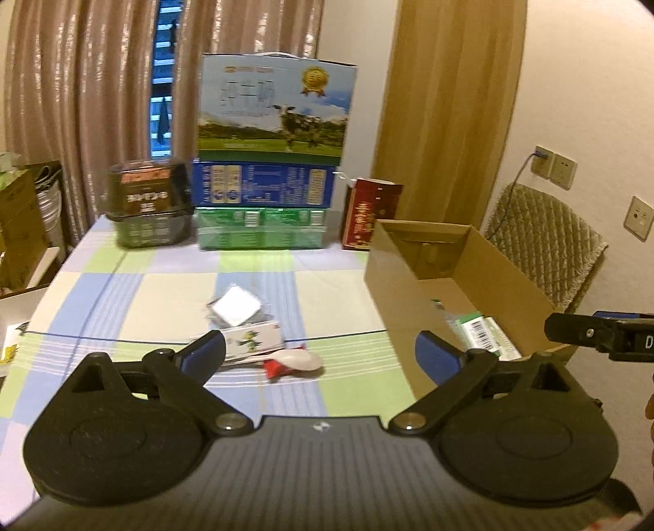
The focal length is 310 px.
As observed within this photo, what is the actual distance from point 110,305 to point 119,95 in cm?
123.0

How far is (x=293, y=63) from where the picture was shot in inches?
17.27

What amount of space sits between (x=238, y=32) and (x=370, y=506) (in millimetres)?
1652

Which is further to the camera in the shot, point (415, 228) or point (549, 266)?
point (549, 266)

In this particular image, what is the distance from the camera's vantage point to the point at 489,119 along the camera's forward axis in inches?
31.67

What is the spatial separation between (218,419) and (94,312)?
19.38 inches

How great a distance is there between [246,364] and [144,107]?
54.47 inches

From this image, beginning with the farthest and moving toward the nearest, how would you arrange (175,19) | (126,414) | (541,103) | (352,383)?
(175,19) → (541,103) → (352,383) → (126,414)

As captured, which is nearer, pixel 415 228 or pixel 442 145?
pixel 415 228

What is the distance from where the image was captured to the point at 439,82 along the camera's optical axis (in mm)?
702

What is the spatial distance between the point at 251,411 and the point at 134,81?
4.990ft

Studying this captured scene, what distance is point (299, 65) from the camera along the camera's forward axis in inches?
17.44

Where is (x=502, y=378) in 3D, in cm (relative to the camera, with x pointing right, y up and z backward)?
(5.7, -3.7, -7.9)

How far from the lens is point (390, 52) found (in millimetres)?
650

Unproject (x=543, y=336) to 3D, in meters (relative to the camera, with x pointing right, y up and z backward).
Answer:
(0.333, -0.115, -0.362)

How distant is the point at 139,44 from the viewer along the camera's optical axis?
0.970m

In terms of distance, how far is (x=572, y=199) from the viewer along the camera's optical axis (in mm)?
649

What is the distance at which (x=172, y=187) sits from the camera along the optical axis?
531 mm

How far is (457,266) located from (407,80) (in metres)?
0.502

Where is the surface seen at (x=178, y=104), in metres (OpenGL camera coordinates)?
(-0.694, 0.758, -1.218)

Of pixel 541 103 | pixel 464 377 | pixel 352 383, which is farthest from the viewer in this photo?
pixel 541 103

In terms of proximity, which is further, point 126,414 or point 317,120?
point 317,120

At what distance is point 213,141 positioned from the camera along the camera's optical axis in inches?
19.36
